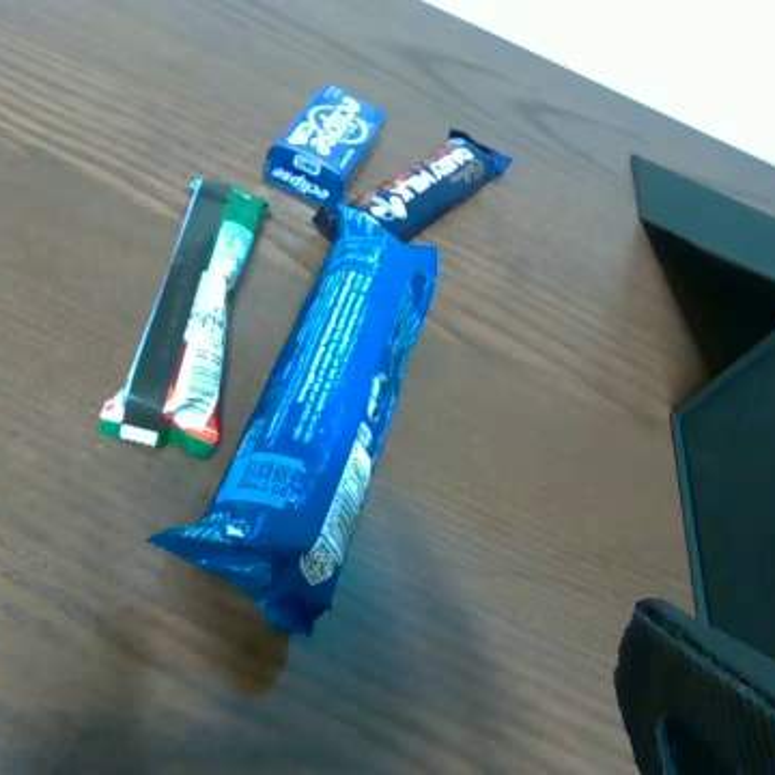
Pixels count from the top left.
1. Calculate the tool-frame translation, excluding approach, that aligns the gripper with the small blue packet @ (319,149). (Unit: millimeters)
right by 12 millimeters, up by 28 millimeters
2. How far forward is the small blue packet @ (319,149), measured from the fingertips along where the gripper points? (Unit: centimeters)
28.0 centimeters
